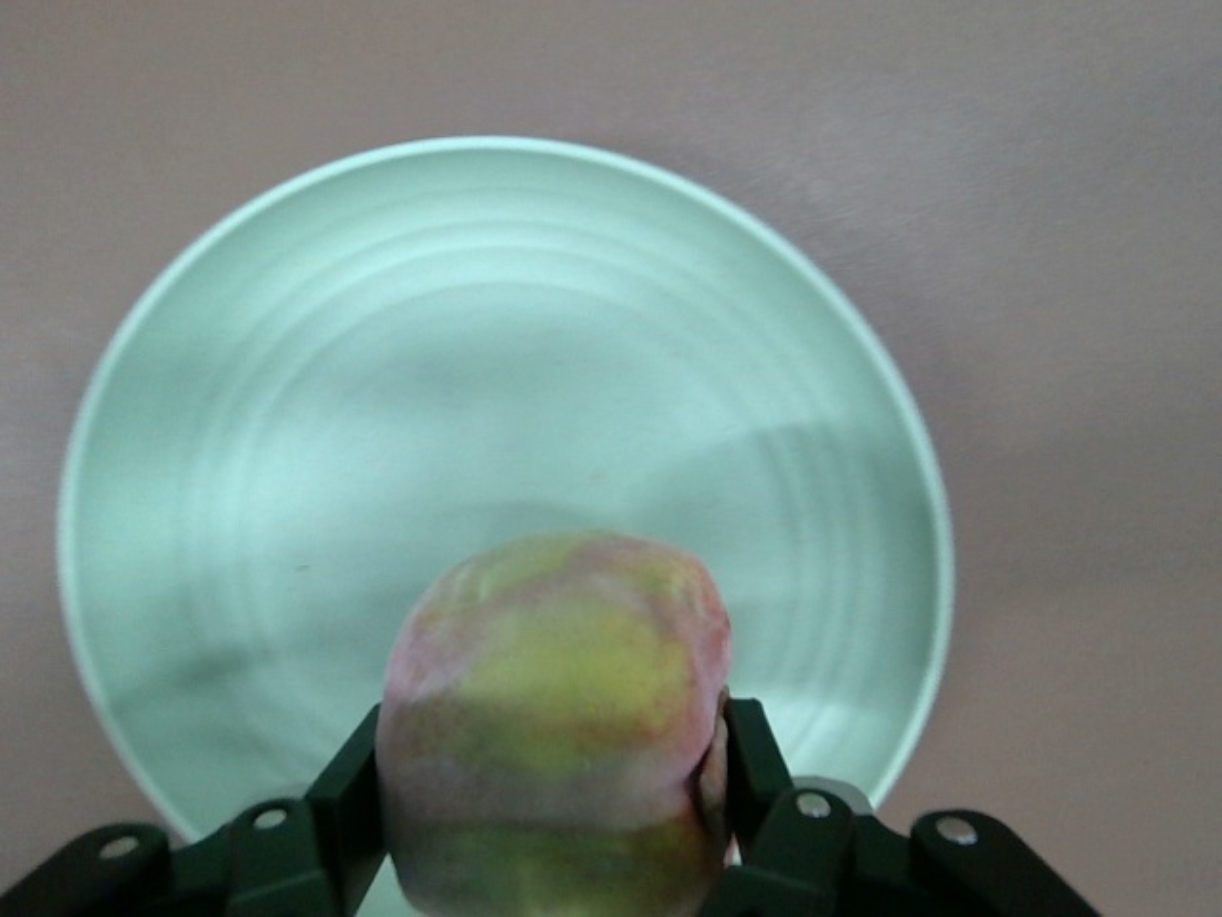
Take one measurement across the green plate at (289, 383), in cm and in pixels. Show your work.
Physical size ≈ 21.8 cm
Opposite edges: (60, 501), (933, 458)
Size in the image = √((933 − 60)² + (501 − 458)²) = 874 px
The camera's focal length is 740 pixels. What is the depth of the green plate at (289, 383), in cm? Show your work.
Depth = focal length × physical size ÷ size in the image = 740 × 21.8 ÷ 874 = 18.5 cm
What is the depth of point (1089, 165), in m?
0.186
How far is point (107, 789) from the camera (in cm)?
23.3
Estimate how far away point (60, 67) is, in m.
0.189
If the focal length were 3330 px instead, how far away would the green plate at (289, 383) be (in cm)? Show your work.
Depth = focal length × physical size ÷ size in the image = 3330 × 21.8 ÷ 874 = 83.1 cm
